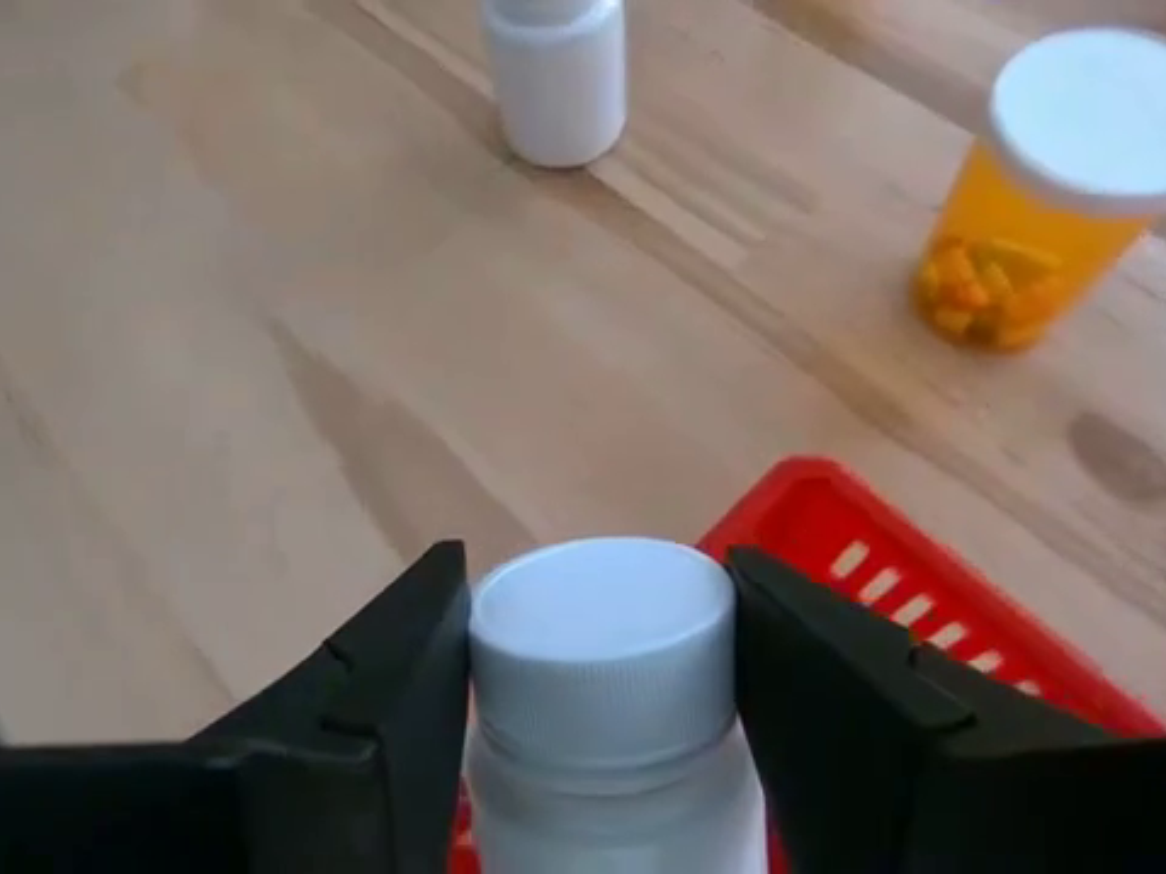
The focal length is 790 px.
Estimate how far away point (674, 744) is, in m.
0.090
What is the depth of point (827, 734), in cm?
7.5
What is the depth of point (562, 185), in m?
0.251
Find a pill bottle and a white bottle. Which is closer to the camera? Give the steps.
Pill bottle: at (1111, 134), depth ≈ 15.6 cm
White bottle: at (608, 761), depth ≈ 8.9 cm
Comparison: 8.9 < 15.6
Closer to the camera: white bottle
